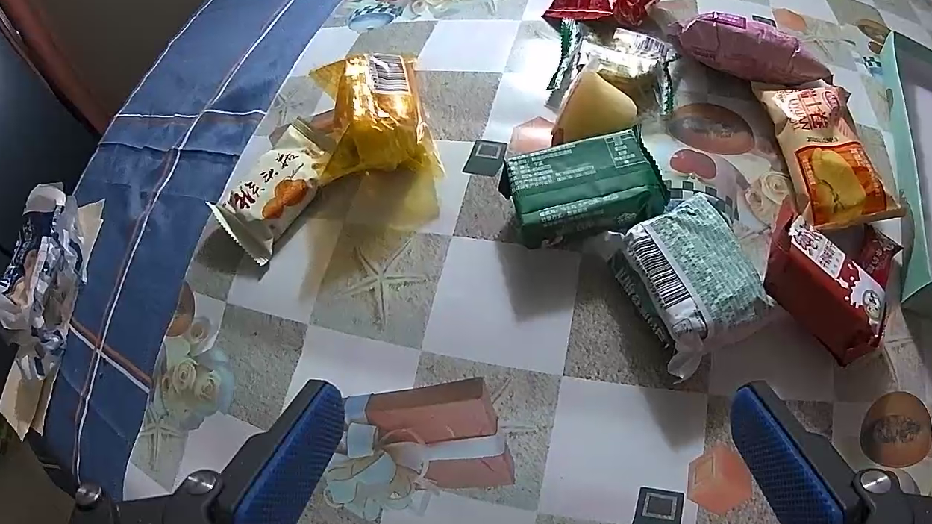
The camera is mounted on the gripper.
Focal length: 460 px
- the green pack at (583,186) actual length (inches): 3
